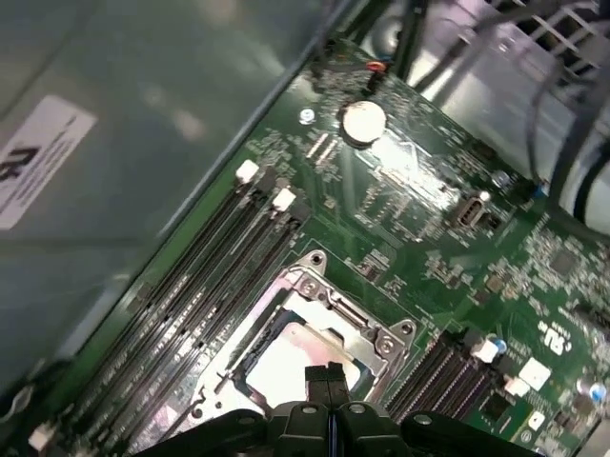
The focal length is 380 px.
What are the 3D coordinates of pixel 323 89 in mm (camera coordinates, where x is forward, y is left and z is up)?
(185, -10, 70)

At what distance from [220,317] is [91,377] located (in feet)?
0.222

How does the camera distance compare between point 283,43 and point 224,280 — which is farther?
point 224,280

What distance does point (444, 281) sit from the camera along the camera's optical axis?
18.6 cm

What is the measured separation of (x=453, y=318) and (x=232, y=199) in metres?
0.122

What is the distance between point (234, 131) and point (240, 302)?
79 millimetres

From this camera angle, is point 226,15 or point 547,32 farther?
point 547,32

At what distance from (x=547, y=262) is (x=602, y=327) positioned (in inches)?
1.70

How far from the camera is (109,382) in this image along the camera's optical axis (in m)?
0.178

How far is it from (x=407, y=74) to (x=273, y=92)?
2.90 inches

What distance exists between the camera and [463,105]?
20.2 centimetres

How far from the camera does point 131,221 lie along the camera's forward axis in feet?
0.447

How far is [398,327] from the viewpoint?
0.602 feet

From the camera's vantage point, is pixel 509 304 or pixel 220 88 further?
pixel 509 304

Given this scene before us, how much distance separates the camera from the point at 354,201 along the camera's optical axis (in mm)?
185

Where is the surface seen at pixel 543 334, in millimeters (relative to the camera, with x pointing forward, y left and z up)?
(188, -121, -51)

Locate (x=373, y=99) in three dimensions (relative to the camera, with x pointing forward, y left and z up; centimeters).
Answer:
(18.6, -3.4, 6.5)

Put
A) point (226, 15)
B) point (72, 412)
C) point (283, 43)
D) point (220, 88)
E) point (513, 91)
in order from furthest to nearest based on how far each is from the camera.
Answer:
point (513, 91), point (72, 412), point (283, 43), point (220, 88), point (226, 15)

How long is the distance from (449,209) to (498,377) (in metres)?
0.083

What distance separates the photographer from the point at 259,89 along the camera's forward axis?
0.527 feet

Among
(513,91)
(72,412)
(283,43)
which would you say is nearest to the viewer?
(283,43)

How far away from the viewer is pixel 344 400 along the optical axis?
0.121m

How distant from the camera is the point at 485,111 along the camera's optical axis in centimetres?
20.1
